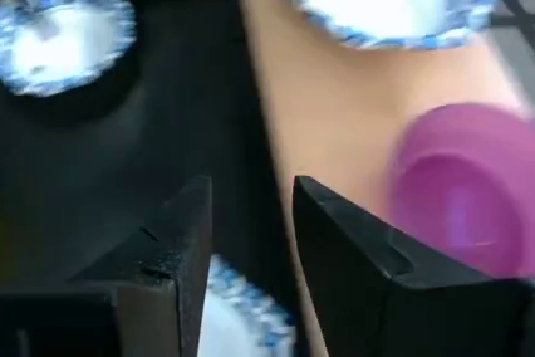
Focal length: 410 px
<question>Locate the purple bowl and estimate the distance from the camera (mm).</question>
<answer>(487, 187), 246 mm</answer>
